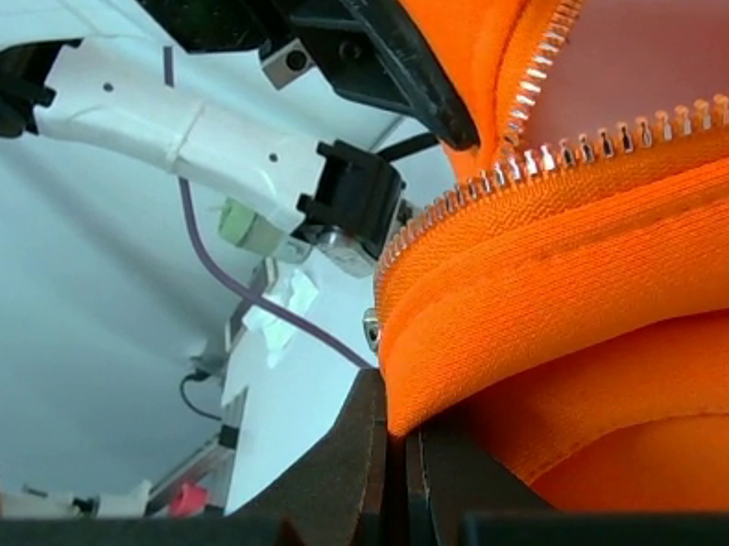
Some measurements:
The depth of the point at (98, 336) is 1365 mm.
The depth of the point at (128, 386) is 1465 mm.
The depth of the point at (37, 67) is 482 mm.
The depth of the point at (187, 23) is 327 mm.
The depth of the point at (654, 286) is 97 mm.
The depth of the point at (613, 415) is 116 mm.
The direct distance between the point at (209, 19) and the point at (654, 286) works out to 272 mm.
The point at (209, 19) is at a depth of 321 mm.
